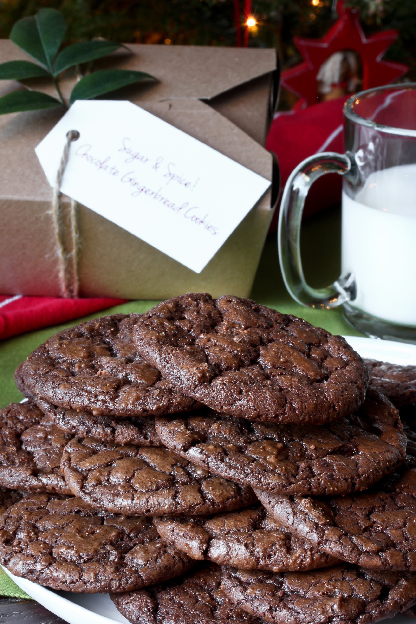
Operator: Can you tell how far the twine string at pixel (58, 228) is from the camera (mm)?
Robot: 461 millimeters
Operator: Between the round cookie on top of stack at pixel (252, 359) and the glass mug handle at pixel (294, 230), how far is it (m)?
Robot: 0.129 meters
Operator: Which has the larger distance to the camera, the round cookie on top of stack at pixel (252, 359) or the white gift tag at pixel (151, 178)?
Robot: the white gift tag
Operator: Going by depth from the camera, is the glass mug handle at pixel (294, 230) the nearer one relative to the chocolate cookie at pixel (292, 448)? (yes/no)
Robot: no
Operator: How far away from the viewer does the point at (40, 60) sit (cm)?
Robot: 46.7 centimeters
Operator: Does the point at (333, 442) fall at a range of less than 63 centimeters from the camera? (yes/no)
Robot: yes
